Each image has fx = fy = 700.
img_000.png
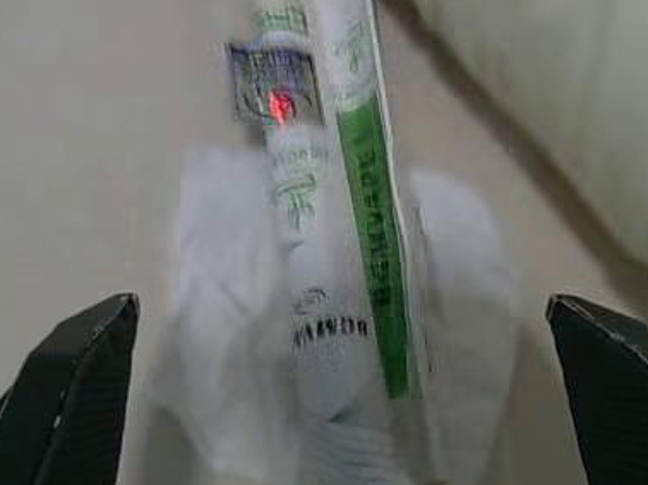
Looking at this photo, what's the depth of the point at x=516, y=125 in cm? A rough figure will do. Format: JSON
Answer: {"result_cm": 18}
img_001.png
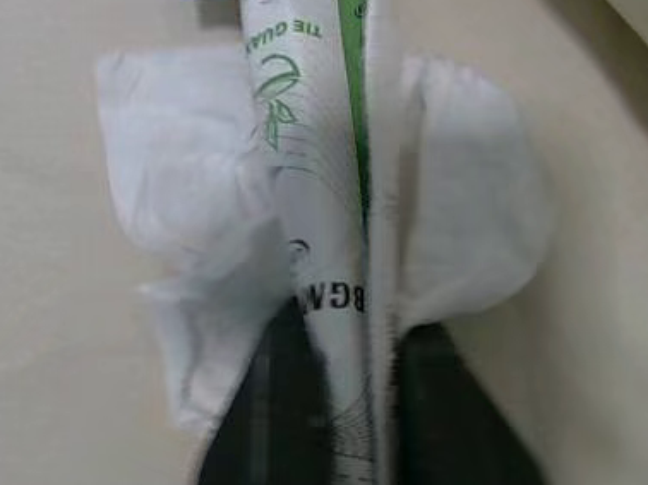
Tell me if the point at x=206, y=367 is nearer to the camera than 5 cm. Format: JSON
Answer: {"result": false}
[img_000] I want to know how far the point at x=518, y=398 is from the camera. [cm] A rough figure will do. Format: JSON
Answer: {"result_cm": 15}
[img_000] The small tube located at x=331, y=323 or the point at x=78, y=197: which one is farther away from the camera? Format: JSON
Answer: {"result": "point at x=78, y=197"}
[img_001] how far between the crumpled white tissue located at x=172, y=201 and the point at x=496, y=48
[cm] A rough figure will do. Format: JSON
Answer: {"result_cm": 6}
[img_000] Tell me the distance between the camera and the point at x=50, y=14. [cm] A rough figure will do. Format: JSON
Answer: {"result_cm": 20}
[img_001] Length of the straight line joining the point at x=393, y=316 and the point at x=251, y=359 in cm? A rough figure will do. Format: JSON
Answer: {"result_cm": 2}
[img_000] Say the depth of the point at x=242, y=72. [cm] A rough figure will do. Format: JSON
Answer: {"result_cm": 18}
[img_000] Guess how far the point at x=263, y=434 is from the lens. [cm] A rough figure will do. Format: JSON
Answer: {"result_cm": 15}
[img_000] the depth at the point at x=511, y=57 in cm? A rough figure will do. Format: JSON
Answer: {"result_cm": 16}
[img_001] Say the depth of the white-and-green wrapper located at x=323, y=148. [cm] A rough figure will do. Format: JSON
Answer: {"result_cm": 10}
